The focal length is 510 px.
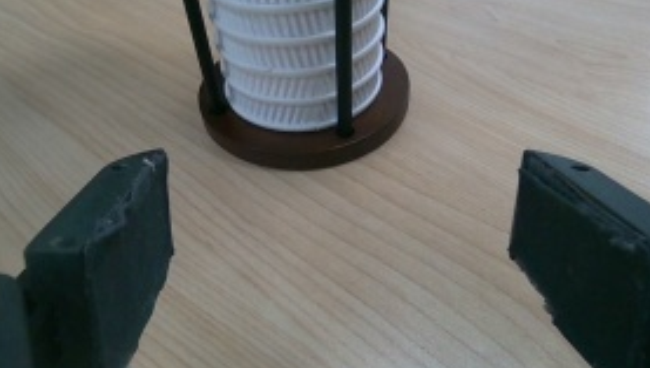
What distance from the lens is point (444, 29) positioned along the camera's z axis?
1.014 feet

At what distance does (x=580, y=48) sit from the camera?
11.33 inches

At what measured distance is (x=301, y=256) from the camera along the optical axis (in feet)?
0.649

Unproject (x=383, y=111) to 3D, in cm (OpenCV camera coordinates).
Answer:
(2.7, -3.4, 23.8)

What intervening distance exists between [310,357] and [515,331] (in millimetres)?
67

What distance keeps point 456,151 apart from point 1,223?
205 millimetres

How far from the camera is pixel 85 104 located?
27.5cm

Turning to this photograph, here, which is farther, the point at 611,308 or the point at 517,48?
the point at 517,48

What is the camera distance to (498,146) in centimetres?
23.5

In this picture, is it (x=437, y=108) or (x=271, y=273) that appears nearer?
(x=271, y=273)

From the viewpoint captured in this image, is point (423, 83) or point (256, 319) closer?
point (256, 319)

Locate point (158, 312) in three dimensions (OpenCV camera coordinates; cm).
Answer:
(-6.0, 4.6, 18.3)

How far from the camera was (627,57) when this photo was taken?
0.279m

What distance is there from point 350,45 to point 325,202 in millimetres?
66

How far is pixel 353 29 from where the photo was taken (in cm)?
20.0

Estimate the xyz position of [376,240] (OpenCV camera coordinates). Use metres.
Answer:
(0.020, 0.022, 0.202)

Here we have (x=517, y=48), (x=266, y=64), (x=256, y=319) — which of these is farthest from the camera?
(x=517, y=48)

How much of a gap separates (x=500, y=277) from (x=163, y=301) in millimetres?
122

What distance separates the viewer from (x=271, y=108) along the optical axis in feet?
0.725

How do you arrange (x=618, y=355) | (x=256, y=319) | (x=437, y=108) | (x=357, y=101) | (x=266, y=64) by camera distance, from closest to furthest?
1. (x=618, y=355)
2. (x=256, y=319)
3. (x=266, y=64)
4. (x=357, y=101)
5. (x=437, y=108)

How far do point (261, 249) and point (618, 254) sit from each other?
0.468 ft

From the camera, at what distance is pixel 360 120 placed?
23.3 centimetres

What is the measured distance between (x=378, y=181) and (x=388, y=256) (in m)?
0.039
